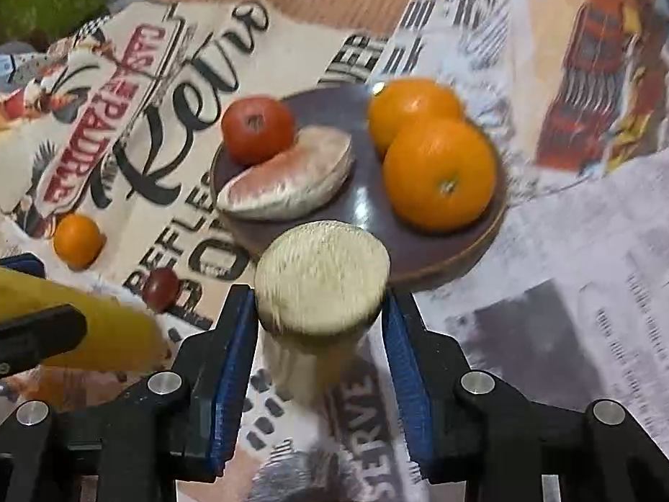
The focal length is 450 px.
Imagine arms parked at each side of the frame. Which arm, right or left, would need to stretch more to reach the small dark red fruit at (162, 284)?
right
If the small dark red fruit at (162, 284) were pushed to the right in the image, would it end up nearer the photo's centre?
yes
